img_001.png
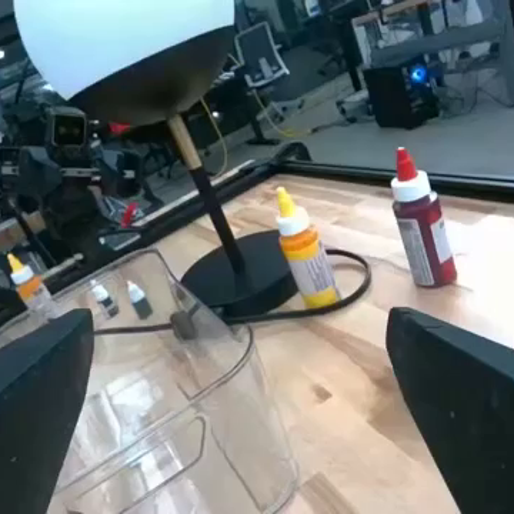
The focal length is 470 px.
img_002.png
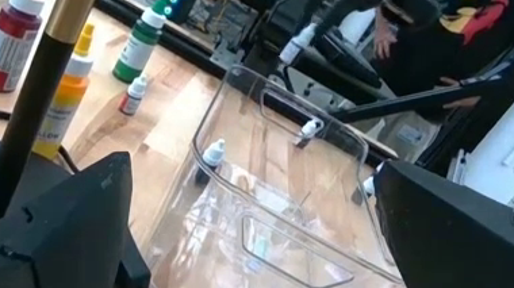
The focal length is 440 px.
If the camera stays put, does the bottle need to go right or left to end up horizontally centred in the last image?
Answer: right
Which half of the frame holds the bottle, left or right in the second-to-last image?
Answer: right
